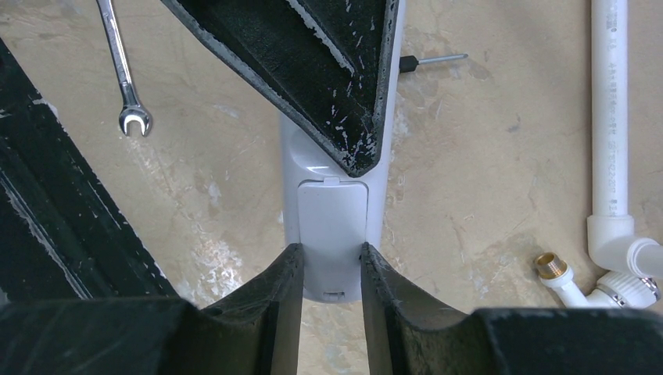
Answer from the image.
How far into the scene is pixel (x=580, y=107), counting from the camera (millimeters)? 319 mm
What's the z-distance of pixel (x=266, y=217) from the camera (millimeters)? 292 mm
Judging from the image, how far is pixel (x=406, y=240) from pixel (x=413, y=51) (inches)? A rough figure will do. 7 in
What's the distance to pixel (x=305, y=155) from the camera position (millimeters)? 133 mm
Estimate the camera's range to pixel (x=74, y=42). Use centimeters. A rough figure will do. 27 cm
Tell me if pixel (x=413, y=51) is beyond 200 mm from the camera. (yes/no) Yes
